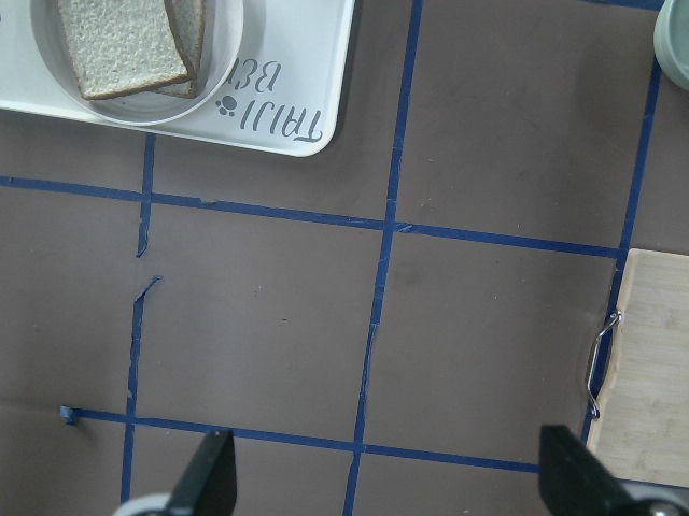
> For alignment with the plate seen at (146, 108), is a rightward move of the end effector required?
no
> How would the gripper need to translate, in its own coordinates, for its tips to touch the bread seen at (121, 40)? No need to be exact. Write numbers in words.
left two hundred fifteen millimetres, then up two hundred twenty millimetres, then forward three hundred twelve millimetres
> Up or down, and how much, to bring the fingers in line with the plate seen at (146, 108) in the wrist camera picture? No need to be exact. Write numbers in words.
up one hundred sixty-eight millimetres
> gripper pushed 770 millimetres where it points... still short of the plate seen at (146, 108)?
no
